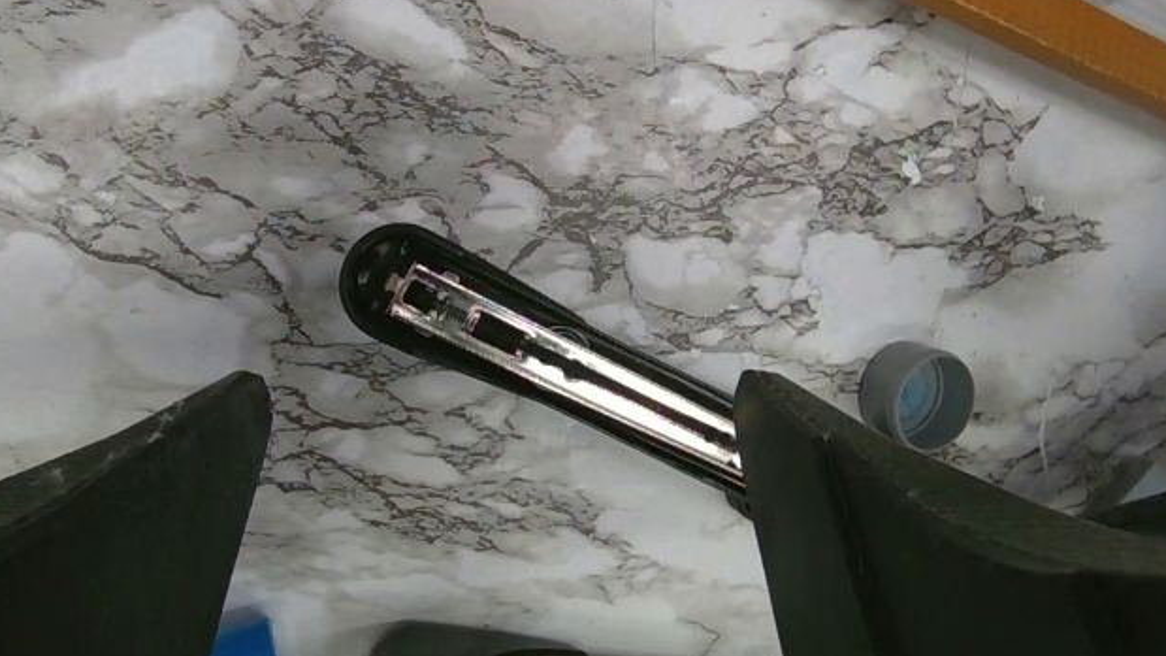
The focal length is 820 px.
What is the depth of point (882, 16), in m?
0.243
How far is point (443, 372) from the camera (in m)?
0.216
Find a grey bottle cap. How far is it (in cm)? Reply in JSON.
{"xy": [916, 385], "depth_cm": 25.4}
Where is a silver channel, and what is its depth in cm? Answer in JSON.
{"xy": [688, 428], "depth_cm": 21.9}
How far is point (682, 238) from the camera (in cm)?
23.3
